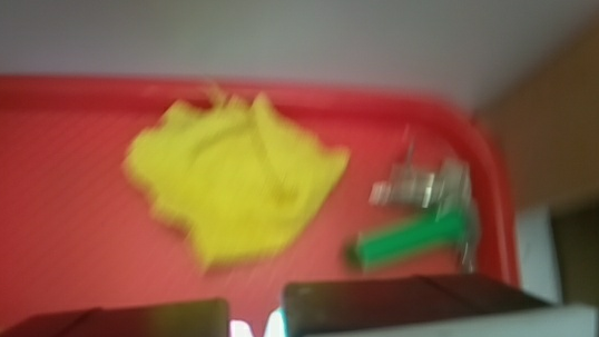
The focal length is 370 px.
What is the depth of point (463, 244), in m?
0.237
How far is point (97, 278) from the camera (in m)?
0.229
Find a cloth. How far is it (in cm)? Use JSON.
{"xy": [236, 175], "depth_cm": 24.5}
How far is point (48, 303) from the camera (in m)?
0.225
